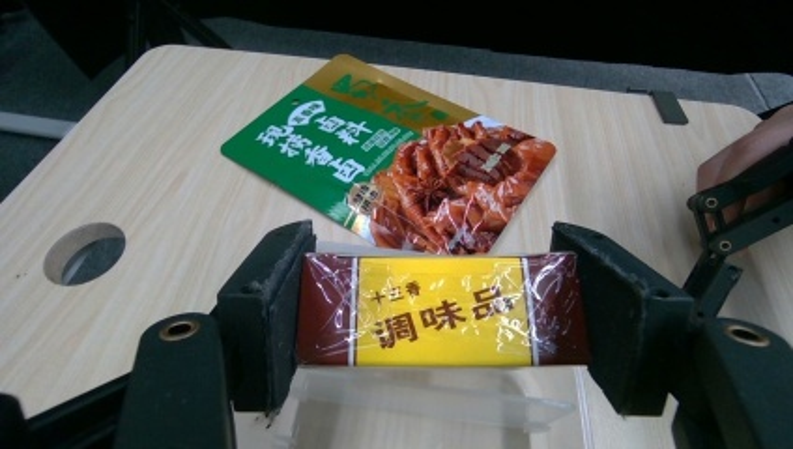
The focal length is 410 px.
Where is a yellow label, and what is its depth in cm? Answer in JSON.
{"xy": [442, 305], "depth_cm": 8.6}
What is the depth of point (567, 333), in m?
0.085
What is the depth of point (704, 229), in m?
0.202
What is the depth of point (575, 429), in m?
0.184
